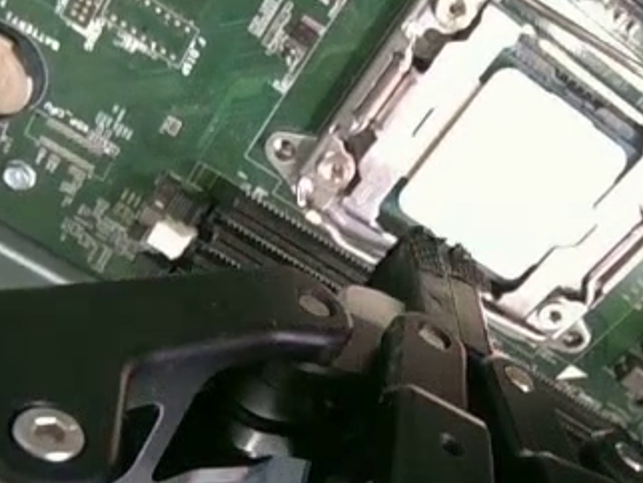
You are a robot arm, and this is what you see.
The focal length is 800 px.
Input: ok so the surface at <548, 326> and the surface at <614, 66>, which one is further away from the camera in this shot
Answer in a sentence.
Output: Given the surface at <548, 326> and the surface at <614, 66>, the farther one from the lens is the surface at <548, 326>.
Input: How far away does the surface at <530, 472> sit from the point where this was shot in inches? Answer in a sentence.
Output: The depth of the surface at <530, 472> is 3.8 inches.
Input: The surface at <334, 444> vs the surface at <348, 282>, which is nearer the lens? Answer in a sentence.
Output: Between the surface at <334, 444> and the surface at <348, 282>, the lens is nearest to the surface at <334, 444>.
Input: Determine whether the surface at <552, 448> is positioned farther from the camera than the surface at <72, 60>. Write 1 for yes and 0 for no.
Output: 0
